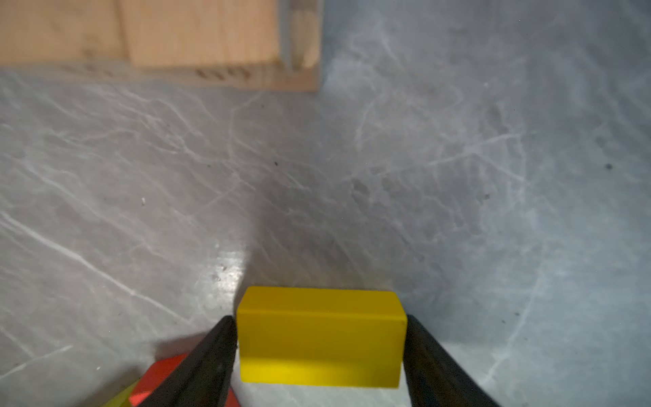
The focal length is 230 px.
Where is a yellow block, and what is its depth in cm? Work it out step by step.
Position in the image: (317, 336)
Opposite edges: (237, 334), (404, 340)
Size in the image = sqrt((404 - 237)**2 + (340 - 334)**2) = 167 px
Physical size ~ 5.9 cm
Distance from the camera = focal length * physical size / size in the image = 230 * 5.9 / 167 = 8.1 cm
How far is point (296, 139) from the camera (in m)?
0.08
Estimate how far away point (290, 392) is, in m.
0.11
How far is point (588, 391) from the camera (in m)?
0.10
